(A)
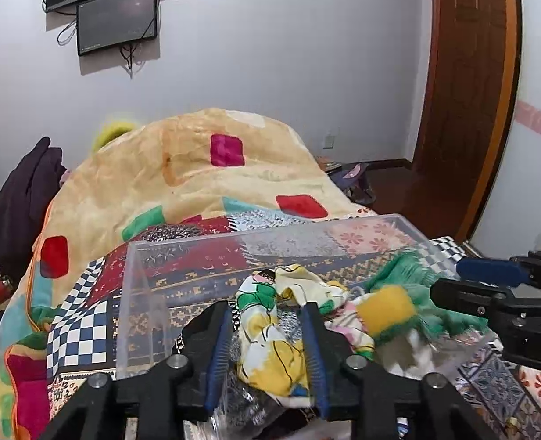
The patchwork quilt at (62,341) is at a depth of 0.179 meters.
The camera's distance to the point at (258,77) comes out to 1.369 meters.
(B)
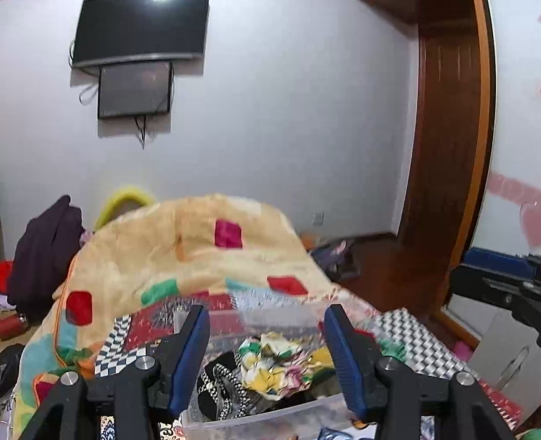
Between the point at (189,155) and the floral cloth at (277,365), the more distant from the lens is the point at (189,155).
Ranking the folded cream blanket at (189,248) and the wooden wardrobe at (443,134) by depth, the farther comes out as the wooden wardrobe.
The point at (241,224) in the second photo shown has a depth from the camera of 0.831 meters.
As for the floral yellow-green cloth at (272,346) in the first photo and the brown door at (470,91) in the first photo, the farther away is the brown door.
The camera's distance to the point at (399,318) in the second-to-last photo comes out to 0.137 meters.
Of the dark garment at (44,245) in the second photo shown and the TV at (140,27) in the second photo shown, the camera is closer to the dark garment.
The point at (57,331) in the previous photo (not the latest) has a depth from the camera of 0.193 meters.
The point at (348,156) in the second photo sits 1.922 meters from the camera.
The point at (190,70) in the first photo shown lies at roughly 1.203 meters from the camera.
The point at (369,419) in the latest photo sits 0.062 meters from the camera.
